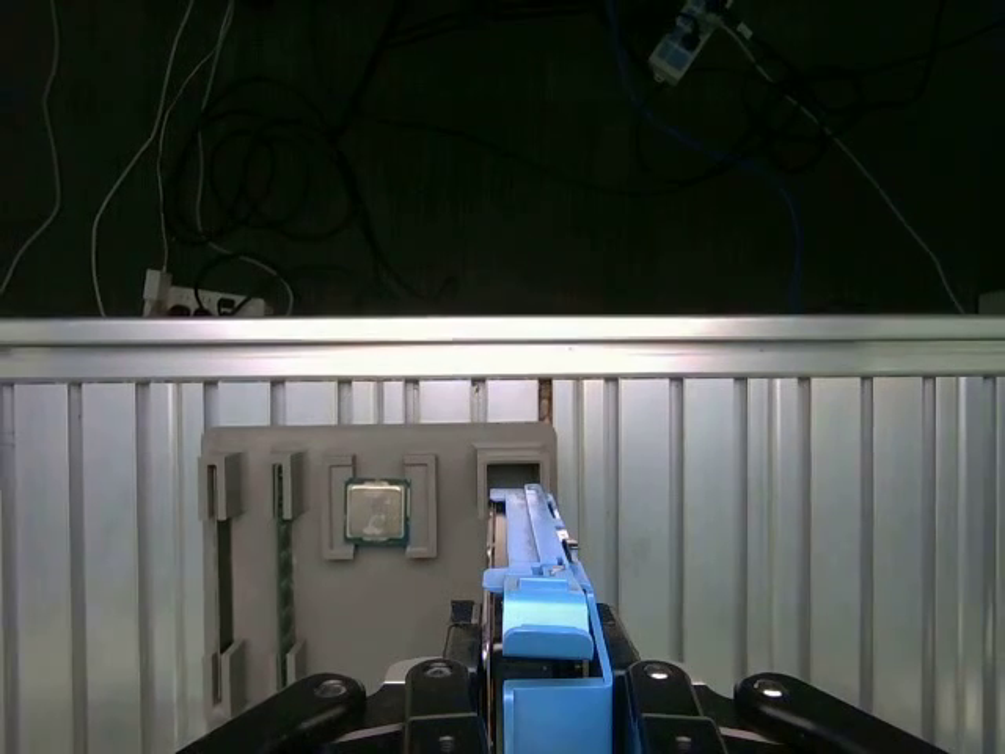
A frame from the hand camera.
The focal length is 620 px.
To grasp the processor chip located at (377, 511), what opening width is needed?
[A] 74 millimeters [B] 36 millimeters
B
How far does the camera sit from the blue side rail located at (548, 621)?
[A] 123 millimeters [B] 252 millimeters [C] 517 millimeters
A
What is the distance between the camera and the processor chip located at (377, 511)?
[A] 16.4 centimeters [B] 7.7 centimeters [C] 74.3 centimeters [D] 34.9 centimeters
D
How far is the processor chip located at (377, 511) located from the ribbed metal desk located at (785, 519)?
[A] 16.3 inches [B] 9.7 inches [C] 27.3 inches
B
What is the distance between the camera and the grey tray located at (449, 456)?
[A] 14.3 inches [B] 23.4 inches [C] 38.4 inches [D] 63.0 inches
A
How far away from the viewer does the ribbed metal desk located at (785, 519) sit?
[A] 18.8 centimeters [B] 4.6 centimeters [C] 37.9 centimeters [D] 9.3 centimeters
C
